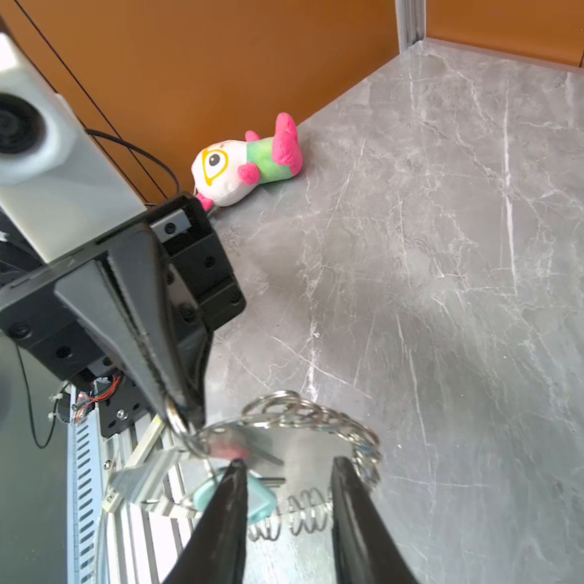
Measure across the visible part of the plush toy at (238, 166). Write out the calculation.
Physical size ≈ 17.7 cm
Edge pixels: (195, 187), (297, 140)
Size in the image = √((297 - 195)² + (187 - 140)²) = 112 px
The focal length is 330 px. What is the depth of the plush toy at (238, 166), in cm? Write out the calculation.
Distance = focal length · physical size / size in the image = 330 · 17.7 / 112 = 52.2 cm
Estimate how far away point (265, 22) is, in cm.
59.0
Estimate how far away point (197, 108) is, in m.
0.620
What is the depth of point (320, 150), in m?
0.583
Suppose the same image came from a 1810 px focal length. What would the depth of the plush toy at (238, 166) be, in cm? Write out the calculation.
Distance = focal length · physical size / size in the image = 1810 · 17.7 / 112 = 286.0 cm
